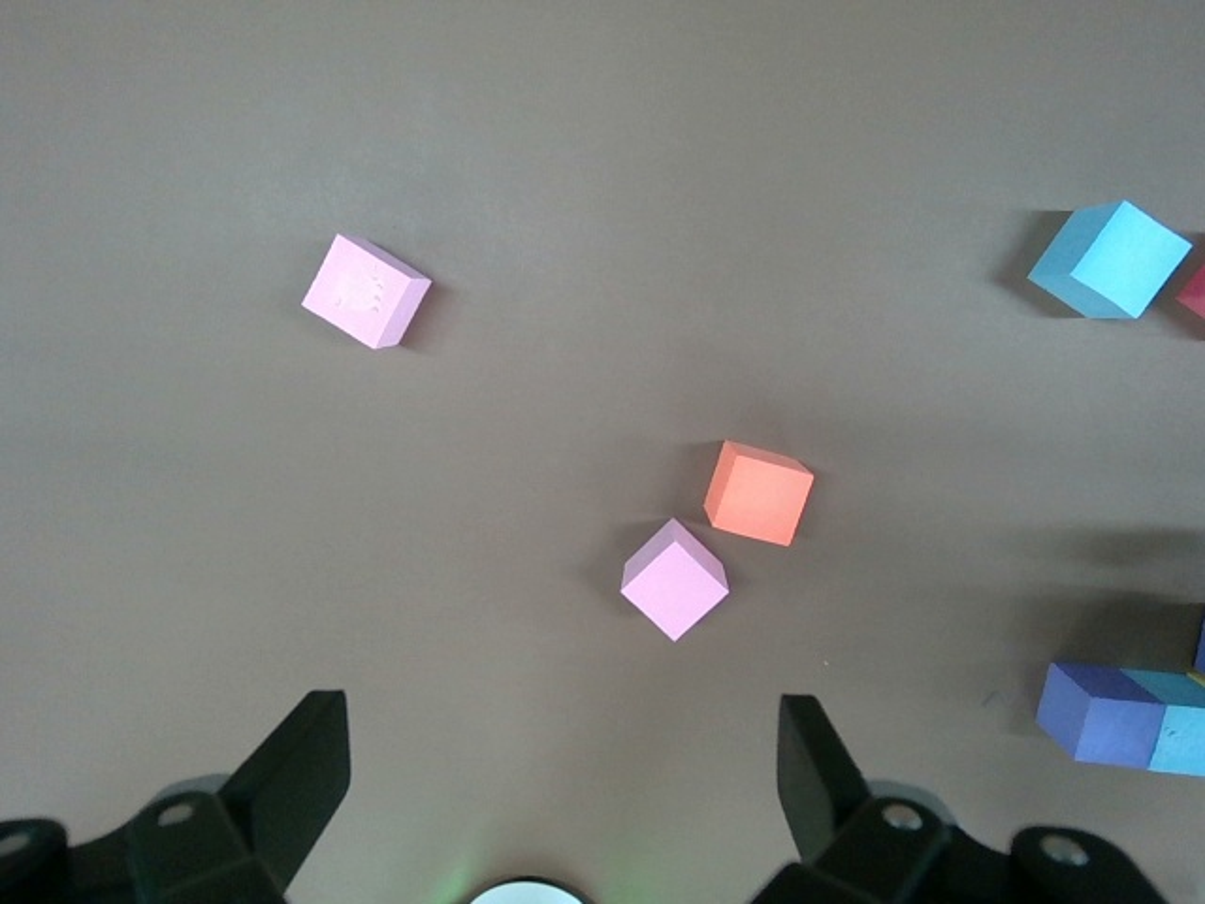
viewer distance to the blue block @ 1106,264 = 20.2in
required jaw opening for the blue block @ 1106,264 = 3.1in
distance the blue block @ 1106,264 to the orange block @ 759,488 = 11.4in
